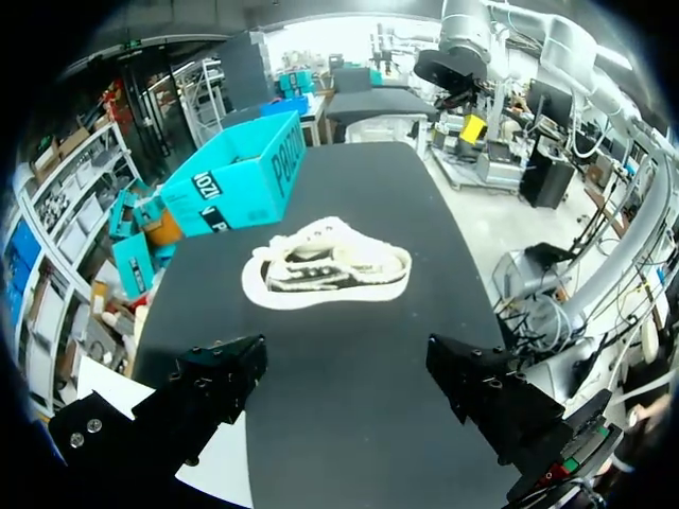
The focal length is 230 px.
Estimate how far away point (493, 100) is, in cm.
127.6
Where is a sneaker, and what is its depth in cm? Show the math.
Position in the image: (329, 262)
Endpoints: (322, 220), (329, 301)
Size in the image = √((329 − 322)² + (301 − 220)²) = 81 px
Physical size ≈ 12.3 cm
Depth = focal length × physical size ÷ size in the image = 230 × 12.3 ÷ 81 = 34.9 cm
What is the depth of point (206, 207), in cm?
41.7
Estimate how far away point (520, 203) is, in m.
1.592
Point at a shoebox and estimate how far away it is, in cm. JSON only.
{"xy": [237, 182], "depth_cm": 38.1}
